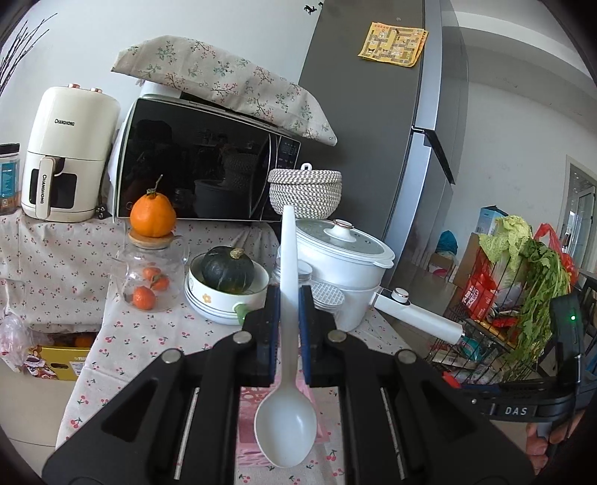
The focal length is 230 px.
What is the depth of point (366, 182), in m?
0.659
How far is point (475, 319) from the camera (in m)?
0.363
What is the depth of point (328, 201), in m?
0.471
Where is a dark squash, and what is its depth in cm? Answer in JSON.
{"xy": [227, 270], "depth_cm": 37.0}
